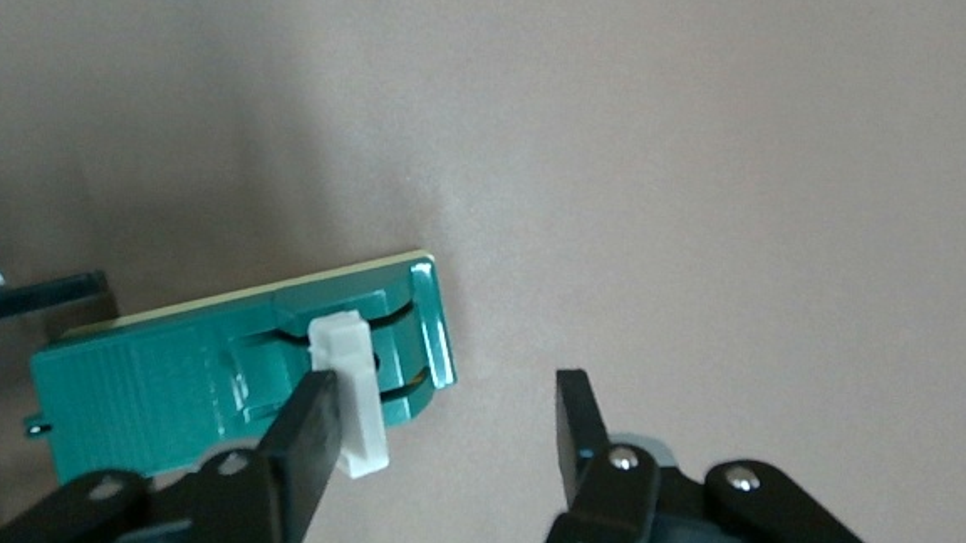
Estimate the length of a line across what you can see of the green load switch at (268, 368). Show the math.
Actual span ~ 12.1 cm
Edge pixels: (27, 422), (444, 329)
Apparent span = sqrt((444 - 27)**2 + (422 - 329)**2) = 427 px
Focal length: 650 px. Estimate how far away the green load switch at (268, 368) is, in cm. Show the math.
Depth = focal length * actual span / apparent span = 650 * 12.1 / 427 = 18.4 cm
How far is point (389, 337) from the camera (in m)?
0.188
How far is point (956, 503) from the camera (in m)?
0.297
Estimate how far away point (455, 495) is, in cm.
23.9
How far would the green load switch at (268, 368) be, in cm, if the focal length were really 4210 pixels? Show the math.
Depth = focal length * actual span / apparent span = 4210 * 12.1 / 427 = 119.3 cm
